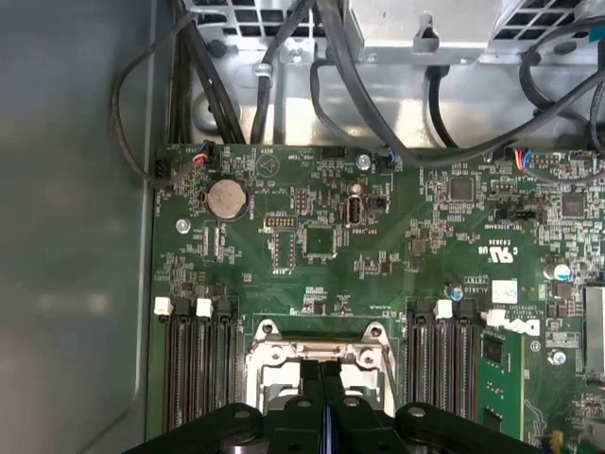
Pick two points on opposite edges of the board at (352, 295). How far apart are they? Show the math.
True size ≈ 22.6 cm
Endpoints: (152, 290), (585, 302)
Apparent size = √((585 − 152)² + (302 − 290)²) = 433 px
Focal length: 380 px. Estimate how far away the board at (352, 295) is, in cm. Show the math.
Depth = focal length × true size ÷ apparent size = 380 × 22.6 ÷ 433 = 19.8 cm
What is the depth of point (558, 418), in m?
0.189
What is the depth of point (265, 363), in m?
0.189
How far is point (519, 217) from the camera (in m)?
0.190
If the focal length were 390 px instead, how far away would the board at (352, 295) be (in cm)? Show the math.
Depth = focal length × true size ÷ apparent size = 390 × 22.6 ÷ 433 = 20.4 cm
